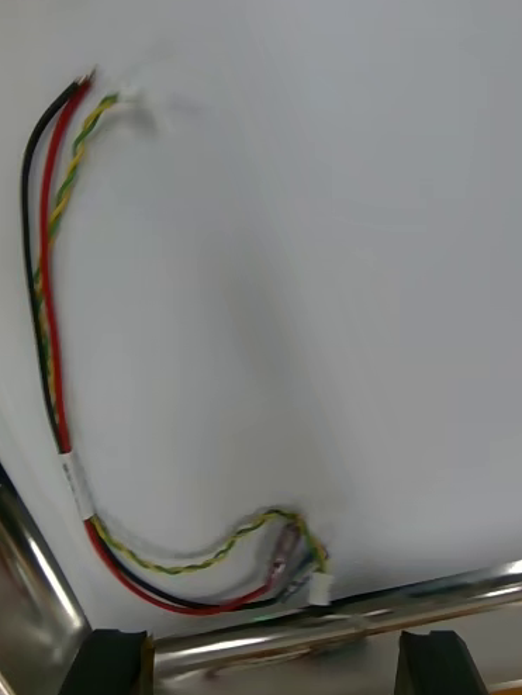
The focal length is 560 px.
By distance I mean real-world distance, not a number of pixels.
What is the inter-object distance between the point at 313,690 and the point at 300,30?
0.18m

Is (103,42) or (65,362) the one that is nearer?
(103,42)

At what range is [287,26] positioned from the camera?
0.12 meters

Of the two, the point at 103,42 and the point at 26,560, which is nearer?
the point at 103,42

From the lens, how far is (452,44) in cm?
12.3

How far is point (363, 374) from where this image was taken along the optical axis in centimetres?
15.0

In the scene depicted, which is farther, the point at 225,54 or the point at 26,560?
the point at 26,560

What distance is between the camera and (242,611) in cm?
17.9

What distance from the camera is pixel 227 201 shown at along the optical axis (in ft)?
0.45

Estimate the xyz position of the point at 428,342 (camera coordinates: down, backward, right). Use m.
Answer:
(-0.001, -0.145, 0.044)

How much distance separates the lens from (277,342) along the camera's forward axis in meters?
0.15

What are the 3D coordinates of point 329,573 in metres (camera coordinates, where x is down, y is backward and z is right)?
(0.072, -0.172, 0.022)

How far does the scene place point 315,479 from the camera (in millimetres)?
161

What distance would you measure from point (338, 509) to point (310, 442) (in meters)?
0.02

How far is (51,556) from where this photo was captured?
17.9 centimetres

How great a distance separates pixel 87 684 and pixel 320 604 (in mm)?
106

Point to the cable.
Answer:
(48, 297)
